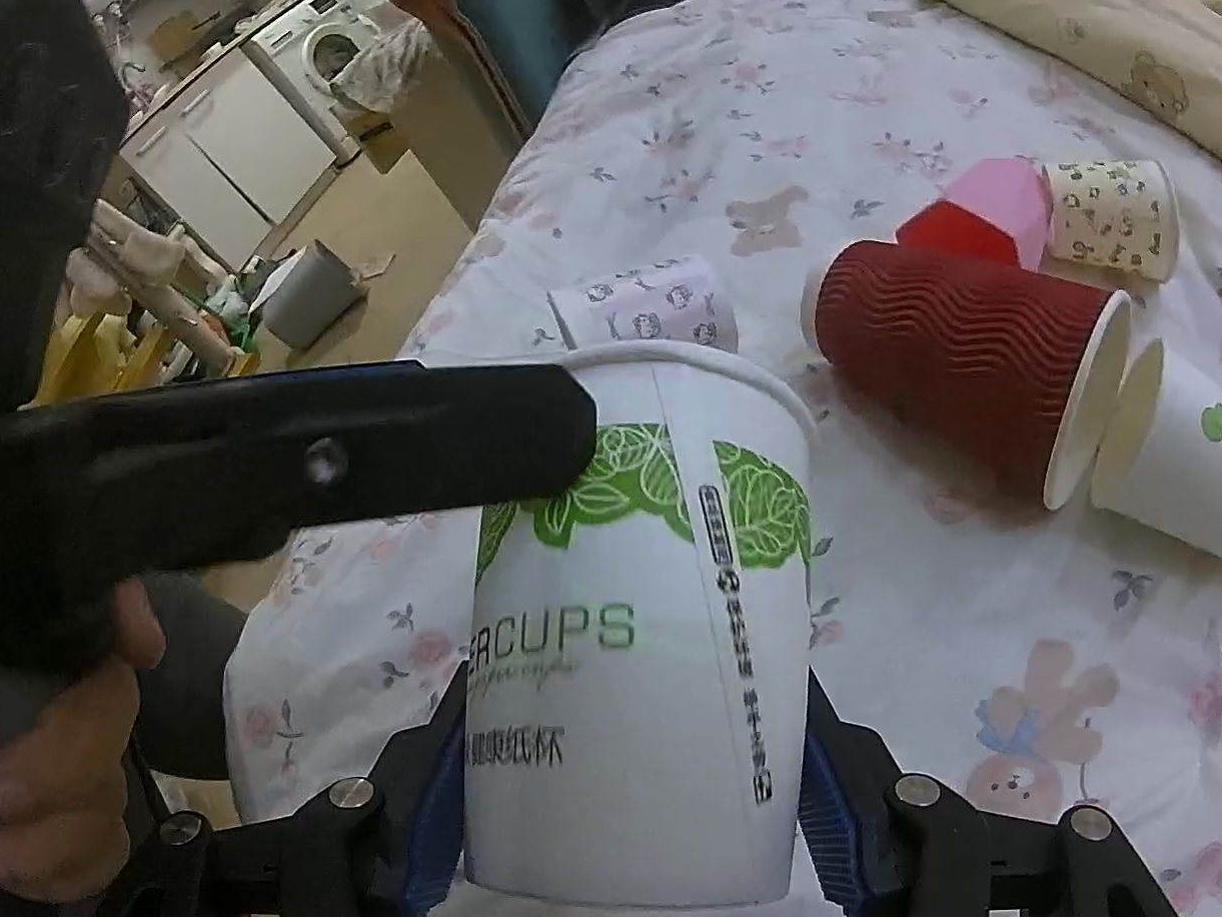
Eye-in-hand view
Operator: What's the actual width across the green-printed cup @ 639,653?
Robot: 5.0 centimeters.
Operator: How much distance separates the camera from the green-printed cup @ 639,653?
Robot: 7.9 centimeters.
